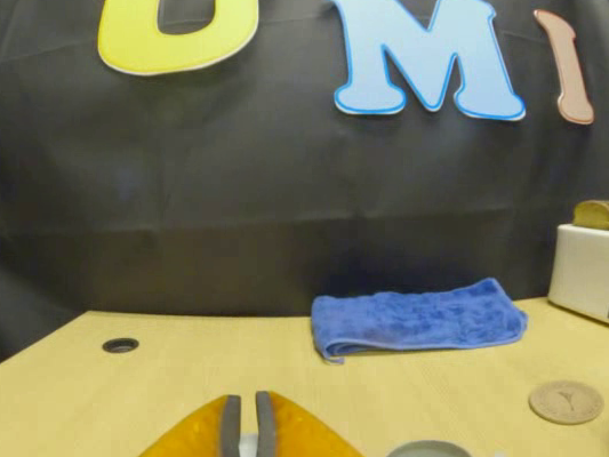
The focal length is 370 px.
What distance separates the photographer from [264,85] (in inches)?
22.60

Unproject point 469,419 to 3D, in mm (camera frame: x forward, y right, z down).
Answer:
(299, 181, 218)

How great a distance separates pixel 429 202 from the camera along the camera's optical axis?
61.9 centimetres

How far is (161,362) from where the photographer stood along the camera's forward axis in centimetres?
44.5

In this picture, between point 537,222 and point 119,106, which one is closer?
point 119,106

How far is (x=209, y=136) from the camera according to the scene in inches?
22.66

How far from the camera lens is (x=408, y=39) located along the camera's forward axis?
1.888 ft

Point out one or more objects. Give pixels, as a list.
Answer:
- coaster (566, 402)

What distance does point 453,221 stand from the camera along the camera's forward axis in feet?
2.061

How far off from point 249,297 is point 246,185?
9.15 inches

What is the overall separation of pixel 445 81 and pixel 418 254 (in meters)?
0.364

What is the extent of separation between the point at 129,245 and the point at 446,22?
78.7 cm

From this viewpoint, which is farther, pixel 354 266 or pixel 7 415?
pixel 354 266

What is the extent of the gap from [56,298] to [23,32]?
0.669 meters

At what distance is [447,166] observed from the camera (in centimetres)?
61.1

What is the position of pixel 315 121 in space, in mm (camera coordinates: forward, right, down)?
(590, 24, -204)

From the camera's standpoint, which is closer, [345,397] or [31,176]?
[345,397]

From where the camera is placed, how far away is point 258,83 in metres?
0.573
